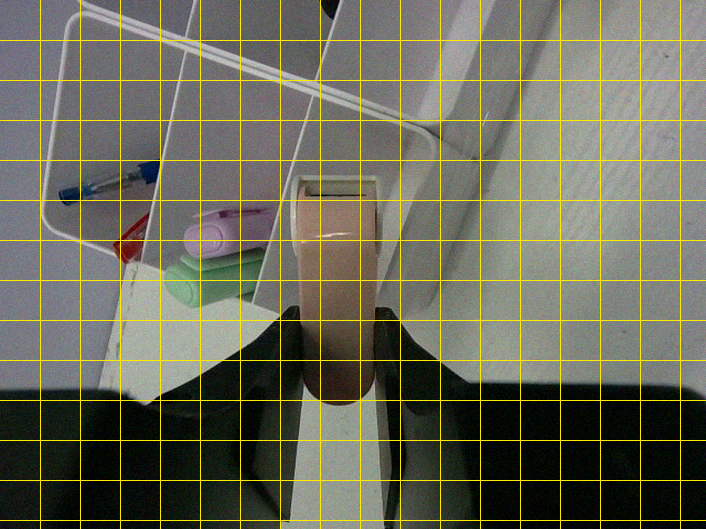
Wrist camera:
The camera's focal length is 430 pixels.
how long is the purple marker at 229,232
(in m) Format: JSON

{"result_m": 0.035}

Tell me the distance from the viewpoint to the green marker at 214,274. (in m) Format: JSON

{"result_m": 0.173}

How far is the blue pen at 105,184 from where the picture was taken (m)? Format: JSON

{"result_m": 0.201}

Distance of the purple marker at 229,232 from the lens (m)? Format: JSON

{"result_m": 0.163}

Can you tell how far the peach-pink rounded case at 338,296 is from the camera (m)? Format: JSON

{"result_m": 0.122}

